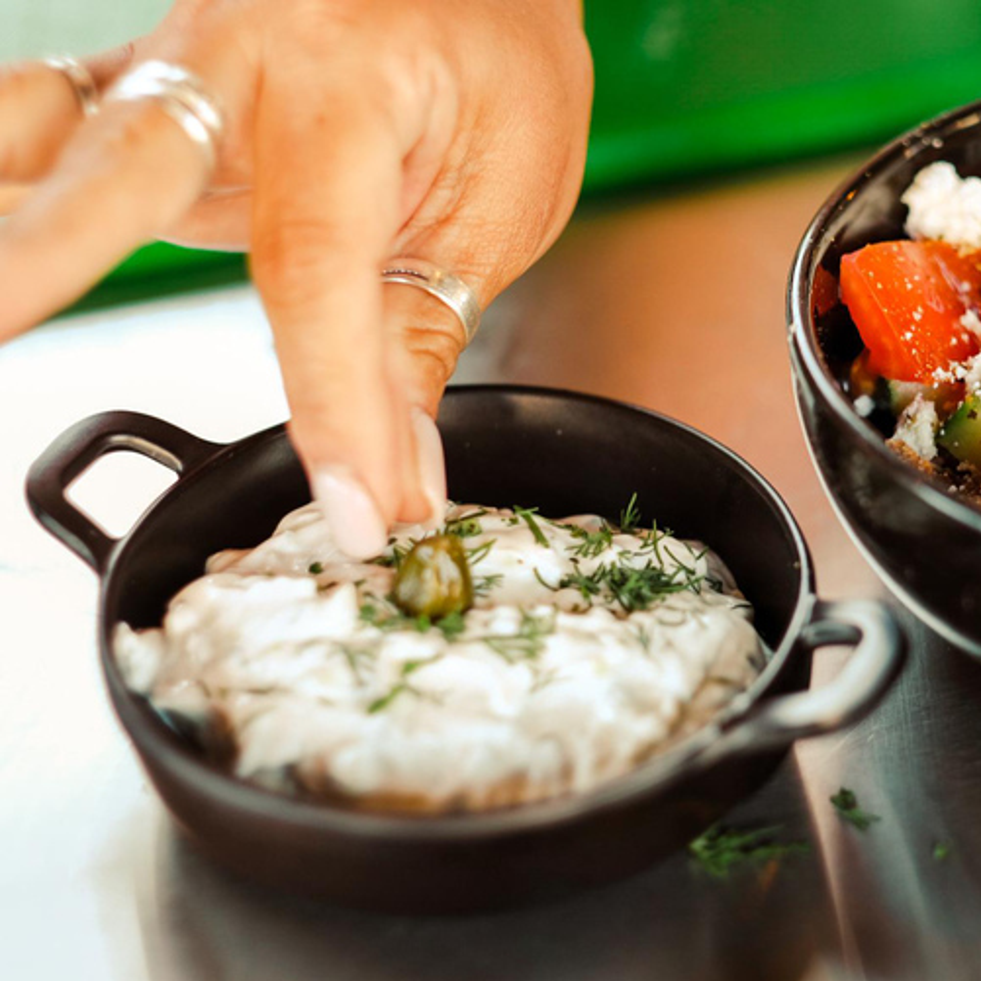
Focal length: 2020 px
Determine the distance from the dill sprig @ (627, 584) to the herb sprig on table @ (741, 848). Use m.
Estimated: 0.053 m.
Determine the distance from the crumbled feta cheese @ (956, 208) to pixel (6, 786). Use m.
Estimated: 0.222 m.
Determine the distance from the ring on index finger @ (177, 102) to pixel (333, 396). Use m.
Estimated: 0.062 m.
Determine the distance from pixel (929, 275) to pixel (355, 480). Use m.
Estimated: 0.124 m.
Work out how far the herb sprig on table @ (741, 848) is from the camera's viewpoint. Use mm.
The herb sprig on table @ (741, 848) sits about 373 mm away.
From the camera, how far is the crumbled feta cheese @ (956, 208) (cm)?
Its depth is about 41.8 cm.
